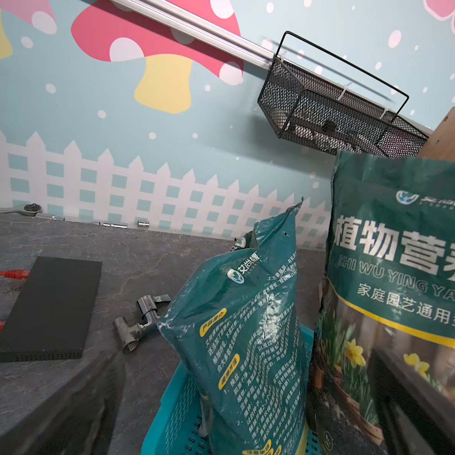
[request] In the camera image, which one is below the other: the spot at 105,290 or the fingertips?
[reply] the fingertips
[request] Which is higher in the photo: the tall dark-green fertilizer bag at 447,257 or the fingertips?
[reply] the tall dark-green fertilizer bag at 447,257
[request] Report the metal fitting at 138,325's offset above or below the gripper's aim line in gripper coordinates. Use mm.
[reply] down by 246 mm
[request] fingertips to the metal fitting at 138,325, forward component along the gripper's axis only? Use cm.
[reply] 24.3 cm
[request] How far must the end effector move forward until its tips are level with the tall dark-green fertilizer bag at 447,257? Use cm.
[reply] 12.0 cm
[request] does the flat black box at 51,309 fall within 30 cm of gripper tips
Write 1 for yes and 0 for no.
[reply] 0
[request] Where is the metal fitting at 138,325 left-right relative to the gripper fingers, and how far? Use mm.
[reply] left by 170 mm
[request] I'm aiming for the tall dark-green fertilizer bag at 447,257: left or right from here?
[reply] right
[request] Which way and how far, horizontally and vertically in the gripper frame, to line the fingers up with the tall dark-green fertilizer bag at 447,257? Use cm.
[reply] right by 17.6 cm / down by 3.6 cm
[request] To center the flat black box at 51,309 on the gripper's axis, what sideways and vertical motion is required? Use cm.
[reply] left by 28.5 cm / down by 19.5 cm
